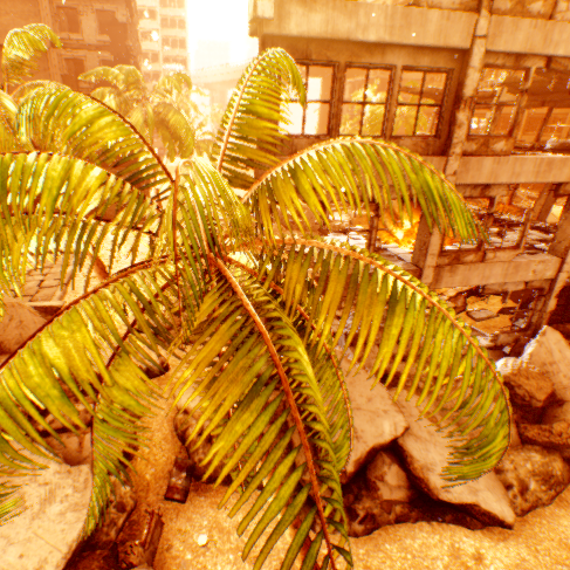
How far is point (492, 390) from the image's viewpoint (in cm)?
358

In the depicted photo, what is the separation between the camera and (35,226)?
359 cm

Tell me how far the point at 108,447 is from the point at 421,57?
31.7 ft

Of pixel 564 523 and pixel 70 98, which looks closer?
pixel 70 98

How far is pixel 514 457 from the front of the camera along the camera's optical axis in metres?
9.74

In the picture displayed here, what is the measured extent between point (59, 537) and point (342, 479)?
5711mm

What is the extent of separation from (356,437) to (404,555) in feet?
7.43

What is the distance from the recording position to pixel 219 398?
268cm

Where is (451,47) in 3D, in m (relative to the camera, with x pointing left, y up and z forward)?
(-3.65, 5.30, 8.63)

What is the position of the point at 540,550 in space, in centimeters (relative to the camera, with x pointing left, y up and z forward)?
(-506, -532, 816)

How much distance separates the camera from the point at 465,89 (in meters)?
9.07

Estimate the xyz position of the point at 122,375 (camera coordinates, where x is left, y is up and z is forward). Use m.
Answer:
(1.60, -0.88, 3.55)

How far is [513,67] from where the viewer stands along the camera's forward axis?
31.1 ft

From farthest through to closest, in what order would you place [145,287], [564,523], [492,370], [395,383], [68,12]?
[68,12] > [395,383] > [564,523] > [492,370] > [145,287]

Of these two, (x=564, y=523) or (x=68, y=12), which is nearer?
(x=564, y=523)

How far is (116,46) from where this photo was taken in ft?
106

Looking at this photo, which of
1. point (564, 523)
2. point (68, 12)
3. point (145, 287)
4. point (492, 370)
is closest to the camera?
point (145, 287)

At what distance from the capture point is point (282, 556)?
25.4 ft

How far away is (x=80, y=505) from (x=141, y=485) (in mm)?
1634

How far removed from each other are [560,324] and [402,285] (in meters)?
12.9

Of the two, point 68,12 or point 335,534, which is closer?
point 335,534

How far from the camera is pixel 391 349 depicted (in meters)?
3.53

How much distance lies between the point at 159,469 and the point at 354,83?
83.0 metres
